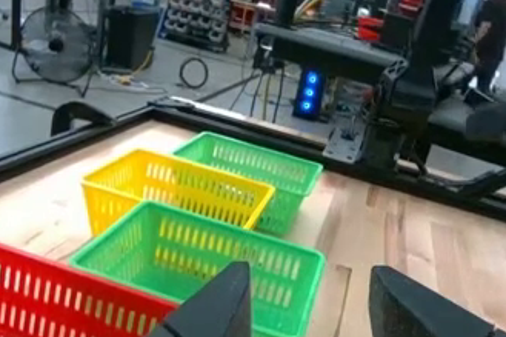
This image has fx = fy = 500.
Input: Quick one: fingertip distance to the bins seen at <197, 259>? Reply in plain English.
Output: Distance from the fingertips to the bins seen at <197, 259>: 372 millimetres.
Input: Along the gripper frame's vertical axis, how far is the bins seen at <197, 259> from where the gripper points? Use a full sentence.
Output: Shift 158 millimetres down.
